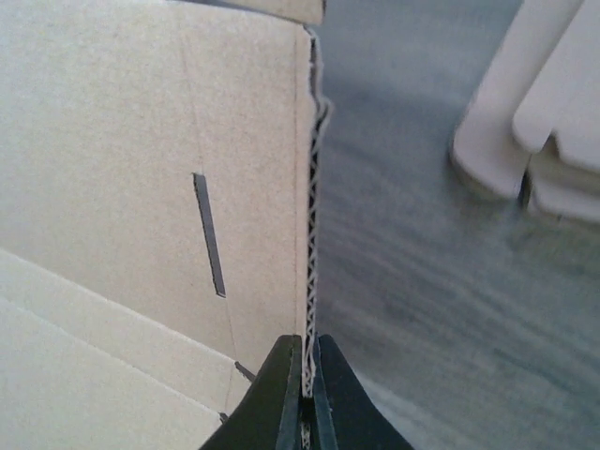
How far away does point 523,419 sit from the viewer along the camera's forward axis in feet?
0.69

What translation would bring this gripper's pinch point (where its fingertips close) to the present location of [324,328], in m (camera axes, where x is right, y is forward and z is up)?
(0.017, 0.159, -0.038)

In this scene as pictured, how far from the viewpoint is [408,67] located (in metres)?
0.36

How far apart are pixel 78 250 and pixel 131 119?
0.08 metres

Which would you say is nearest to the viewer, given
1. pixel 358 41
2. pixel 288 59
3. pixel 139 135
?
pixel 288 59

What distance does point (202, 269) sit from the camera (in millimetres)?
118

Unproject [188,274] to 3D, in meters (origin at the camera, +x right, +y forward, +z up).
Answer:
(-0.037, 0.124, -0.017)

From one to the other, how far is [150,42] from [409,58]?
0.34m

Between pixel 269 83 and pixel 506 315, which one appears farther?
pixel 506 315

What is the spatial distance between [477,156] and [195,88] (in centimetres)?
25.3

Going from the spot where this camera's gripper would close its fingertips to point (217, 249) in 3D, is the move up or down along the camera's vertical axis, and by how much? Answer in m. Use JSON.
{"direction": "up", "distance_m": 0.027}

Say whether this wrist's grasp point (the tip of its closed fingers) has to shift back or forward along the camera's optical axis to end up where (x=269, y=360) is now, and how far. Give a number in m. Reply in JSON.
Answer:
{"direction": "back", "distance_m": 0.017}

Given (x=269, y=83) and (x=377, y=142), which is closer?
(x=269, y=83)

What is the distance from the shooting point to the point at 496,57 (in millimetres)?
331

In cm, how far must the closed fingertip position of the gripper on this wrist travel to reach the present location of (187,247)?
5.1

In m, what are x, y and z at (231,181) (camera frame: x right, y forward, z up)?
(-0.017, 0.094, 0.011)

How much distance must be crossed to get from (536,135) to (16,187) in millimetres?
322

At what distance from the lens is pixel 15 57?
0.380ft

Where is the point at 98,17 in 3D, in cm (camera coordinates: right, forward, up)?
(-5.0, 9.0, 5.2)

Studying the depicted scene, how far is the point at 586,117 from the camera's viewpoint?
10.46 inches

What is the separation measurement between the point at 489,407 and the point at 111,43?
0.842ft

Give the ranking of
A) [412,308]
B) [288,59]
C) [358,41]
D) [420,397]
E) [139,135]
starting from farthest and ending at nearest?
[358,41] → [412,308] → [420,397] → [139,135] → [288,59]

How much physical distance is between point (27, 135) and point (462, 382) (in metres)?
0.26

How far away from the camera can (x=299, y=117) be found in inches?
3.01

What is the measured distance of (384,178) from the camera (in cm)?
30.3

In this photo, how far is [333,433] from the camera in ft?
0.18

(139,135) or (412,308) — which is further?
(412,308)
